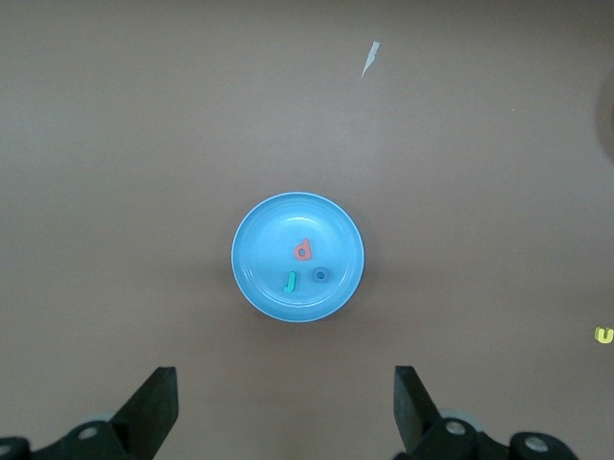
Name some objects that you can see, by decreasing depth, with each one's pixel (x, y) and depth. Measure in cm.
1. blue plate: [296, 257]; 57.6 cm
2. red letter d: [302, 251]; 57.4 cm

